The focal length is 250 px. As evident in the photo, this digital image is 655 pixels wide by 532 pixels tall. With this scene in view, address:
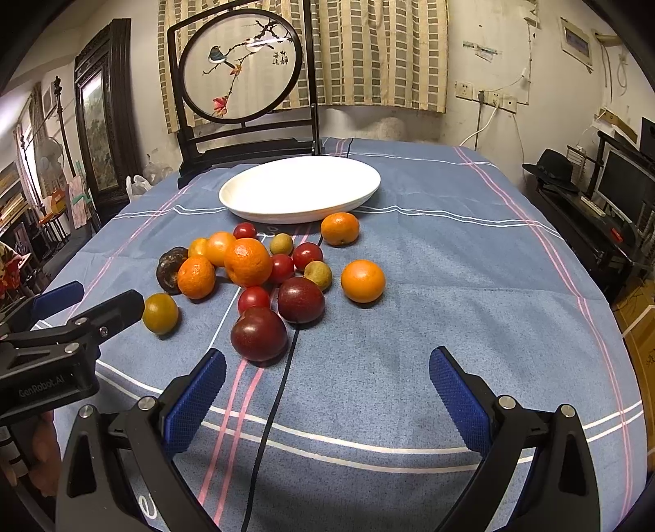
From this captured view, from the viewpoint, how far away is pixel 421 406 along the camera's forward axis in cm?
14.7

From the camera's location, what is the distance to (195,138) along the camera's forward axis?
501mm

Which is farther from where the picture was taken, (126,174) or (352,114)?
(126,174)

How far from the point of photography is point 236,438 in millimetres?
131

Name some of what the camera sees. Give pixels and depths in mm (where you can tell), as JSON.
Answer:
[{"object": "empty white plate", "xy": [301, 189], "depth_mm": 405}, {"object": "greenish-yellow fruit", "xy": [160, 313], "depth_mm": 186}, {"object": "black cable", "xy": [275, 410]}]

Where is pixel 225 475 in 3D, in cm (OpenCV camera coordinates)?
(-6.4, 12.2, 11.1)

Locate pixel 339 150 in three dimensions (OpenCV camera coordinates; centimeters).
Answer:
(2.7, -33.3, 59.9)

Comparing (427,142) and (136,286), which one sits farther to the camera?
(427,142)

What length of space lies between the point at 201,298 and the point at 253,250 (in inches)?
3.38

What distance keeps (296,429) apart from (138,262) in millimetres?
320

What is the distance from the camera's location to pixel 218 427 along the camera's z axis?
0.450ft

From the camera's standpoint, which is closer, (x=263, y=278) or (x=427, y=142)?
(x=263, y=278)

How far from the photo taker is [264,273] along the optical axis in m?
0.209

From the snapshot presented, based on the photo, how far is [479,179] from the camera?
0.435m

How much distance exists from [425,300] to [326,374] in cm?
11.2

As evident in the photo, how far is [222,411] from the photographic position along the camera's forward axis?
14.7 centimetres

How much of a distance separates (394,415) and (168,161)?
1.747m

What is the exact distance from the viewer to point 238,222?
1.128 ft
